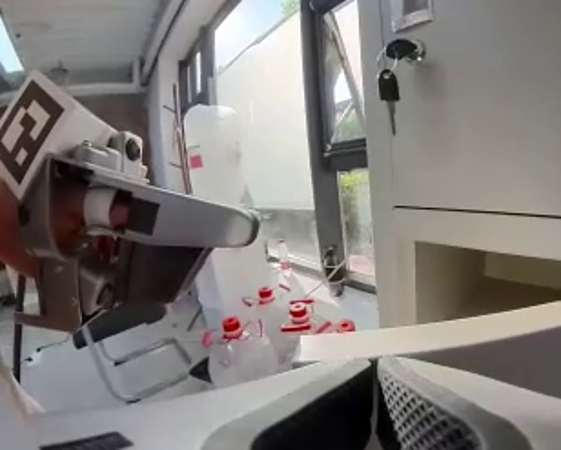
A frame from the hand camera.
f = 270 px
Seen from the camera, the spot at pixel column 447, row 86 lies further off than the lockers @ column 558, row 28 by about 82 mm.
The spot at pixel column 343, row 155 and the lockers @ column 558, row 28 are 1193 mm apart.
Judging by eye, the key @ column 387, row 84 is 202 mm from the camera.
